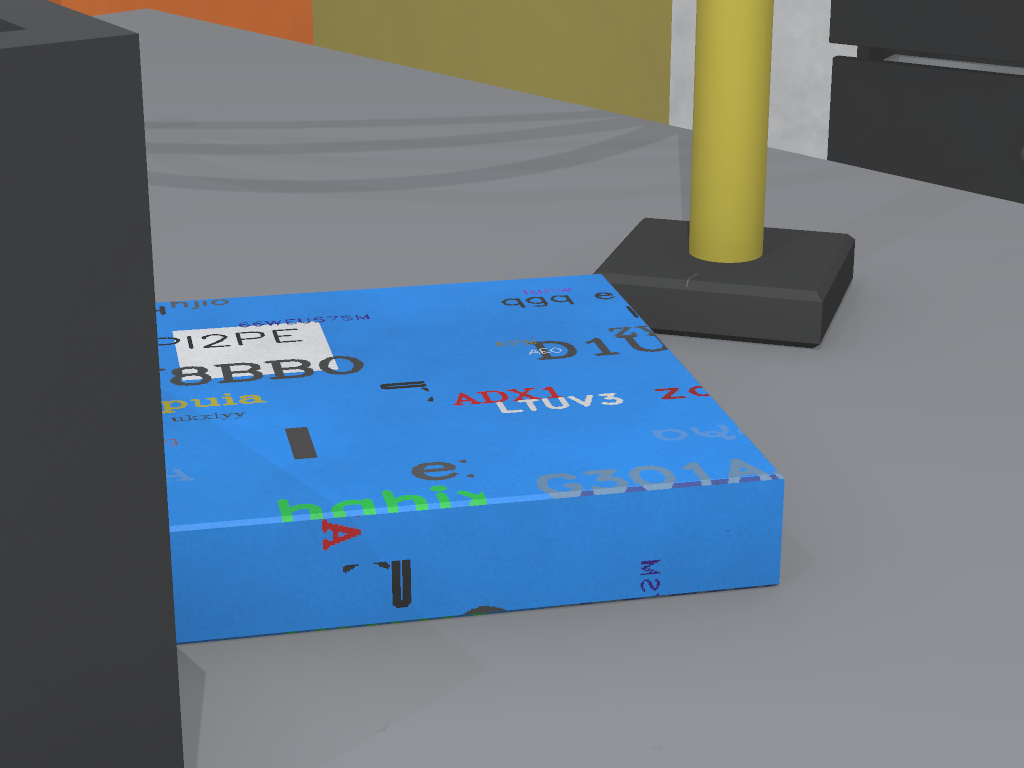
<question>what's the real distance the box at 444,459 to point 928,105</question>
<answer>around 1.71 m</answer>
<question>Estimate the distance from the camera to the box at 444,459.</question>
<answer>around 0.38 m</answer>
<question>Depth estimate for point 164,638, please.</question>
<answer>around 0.29 m</answer>
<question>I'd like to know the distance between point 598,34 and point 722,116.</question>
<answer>around 1.65 m</answer>
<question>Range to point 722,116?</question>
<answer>around 0.52 m</answer>
